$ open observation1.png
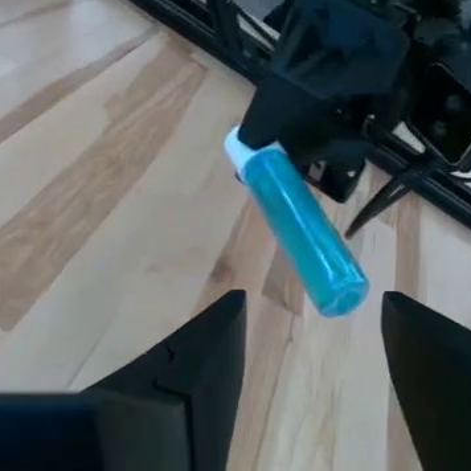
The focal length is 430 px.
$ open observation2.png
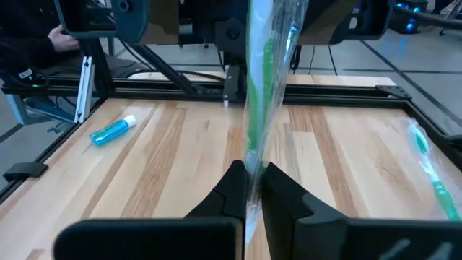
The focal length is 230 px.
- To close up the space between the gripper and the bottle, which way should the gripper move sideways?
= left
